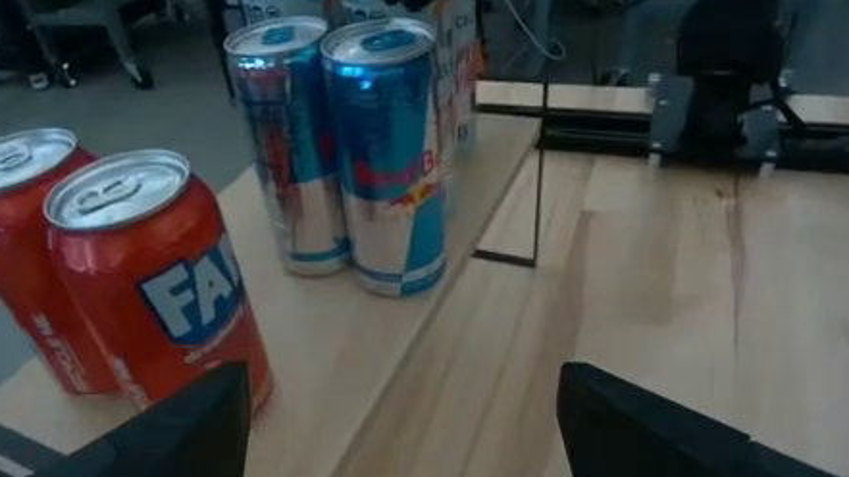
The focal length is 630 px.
Operator: Which has less clearance from the photo's bottom edge, the blue can located at 380,62 or the red can located at 2,177?
Robot: the red can
Operator: When the red can located at 2,177 is spotted before the blue-tabbed can located at 272,49 during a straight side-to-side glance across the photo, toward which side, right or left, is the glance moving?
Robot: right
Operator: If I exchange the positions of the red can located at 2,177 and the blue-tabbed can located at 272,49, which way does the red can located at 2,177 travel in this photo, left or right?
Robot: right
Operator: If you crop this photo from the top edge downward, is the blue can located at 380,62 the last of the two to be cut away, compared with the red can located at 2,177?
Robot: no
